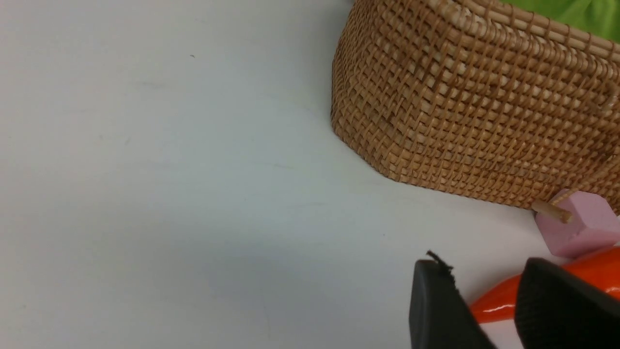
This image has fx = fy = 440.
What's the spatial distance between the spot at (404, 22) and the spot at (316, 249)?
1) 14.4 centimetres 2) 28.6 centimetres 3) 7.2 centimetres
1
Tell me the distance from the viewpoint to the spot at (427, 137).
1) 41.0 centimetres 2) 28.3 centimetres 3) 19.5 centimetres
2
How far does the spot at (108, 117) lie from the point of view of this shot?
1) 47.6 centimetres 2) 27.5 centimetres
2
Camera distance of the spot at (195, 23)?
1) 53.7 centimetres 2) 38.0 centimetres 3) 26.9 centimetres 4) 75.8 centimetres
2
